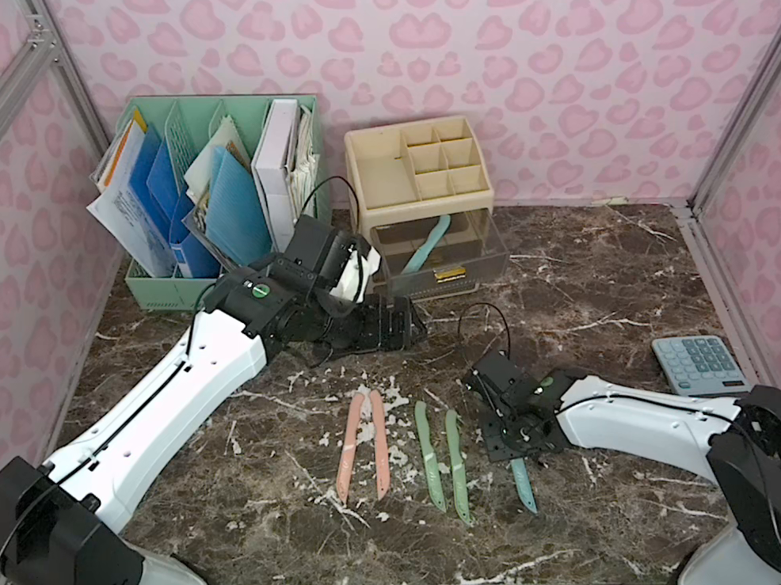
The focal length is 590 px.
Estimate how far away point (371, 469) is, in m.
0.889
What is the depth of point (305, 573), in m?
0.799
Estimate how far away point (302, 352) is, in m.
1.020
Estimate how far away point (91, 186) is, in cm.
92.5
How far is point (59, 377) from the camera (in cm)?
101.0
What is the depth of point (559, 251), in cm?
116.5
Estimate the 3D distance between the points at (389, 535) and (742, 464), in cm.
51.4
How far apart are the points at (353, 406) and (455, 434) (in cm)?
16.7
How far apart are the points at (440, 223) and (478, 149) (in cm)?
13.2
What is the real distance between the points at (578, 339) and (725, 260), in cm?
41.3
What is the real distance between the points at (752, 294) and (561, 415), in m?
0.714
